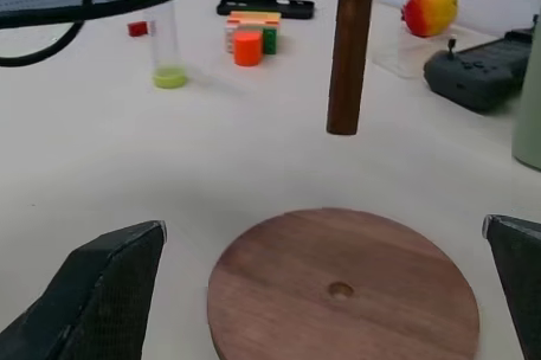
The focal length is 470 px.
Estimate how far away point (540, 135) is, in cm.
35.7
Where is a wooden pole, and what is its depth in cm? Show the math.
Location: (348, 108)
Edge pixels: (337, 19), (370, 22)
Size in pixels = sqrt((370 - 337)**2 + (22 - 19)**2) = 33 px
Actual size ~ 1.2 cm
Depth = focal length * actual size / size in pixels = 470 * 1.2 / 33 = 17.1 cm
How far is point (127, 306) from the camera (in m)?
0.079
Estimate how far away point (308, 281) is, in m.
0.258
